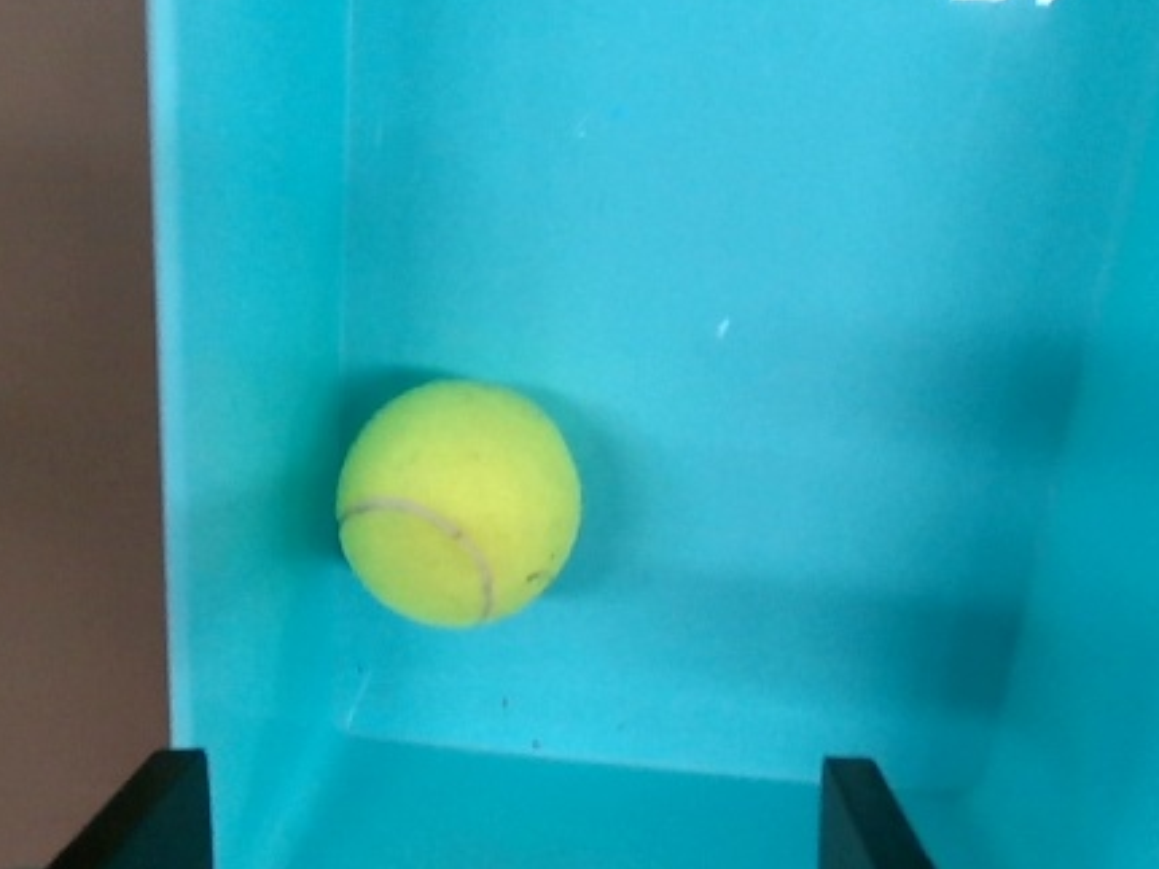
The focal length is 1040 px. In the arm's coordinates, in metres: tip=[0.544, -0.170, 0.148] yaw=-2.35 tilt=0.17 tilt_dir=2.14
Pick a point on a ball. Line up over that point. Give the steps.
Ball: at (458, 499)
Where the gripper would land: (559, 532)
Error right in the image ~ -0.023 m
Error up in the image ~ 0.014 m
Image right, in the arm's axes = (cos(yaw), sin(yaw)) = (cos(-2.35), sin(-2.35)) = (-0.703, -0.711)
Image up, in the arm's axes = (-sin(yaw), cos(yaw)) = (0.711, -0.703)
Move = error right * image right + error up * image up = -0.023 * (-0.703, -0.711) + 0.014 * (0.711, -0.703) = (0.026, 0.007) m
New position = tip + move = (0.544, -0.170) + (0.026, 0.007) = (0.570, -0.163) m
Distance to move = sqrt(0.026**2 + 0.007**2) = 0.027 m
Lined up already (within 0.02 m)? 0.027 >= 0.02, so no
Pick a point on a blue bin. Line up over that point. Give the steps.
Blue bin: at (923, 149)
Where the gripper would land: (559, 532)
Error right in the image ~ 0.090 m
Error up in the image ~ 0.091 m
Image right, in the arm's axes = (cos(yaw), sin(yaw)) = (cos(-2.35), sin(-2.35)) = (-0.703, -0.711)
Image up, in the arm's axes = (-sin(yaw), cos(yaw)) = (0.711, -0.703)
Move = error right * image right + error up * image up = 0.090 * (-0.703, -0.711) + 0.091 * (0.711, -0.703) = (0.001, -0.128) m
New position = tip + move = (0.544, -0.170) + (0.001, -0.128) = (0.545, -0.298) m
Distance to move = sqrt(0.001**2 + (-0.128)**2) = 0.128 m
Lined up already (within 0.02 m)? 0.128 >= 0.02, so no
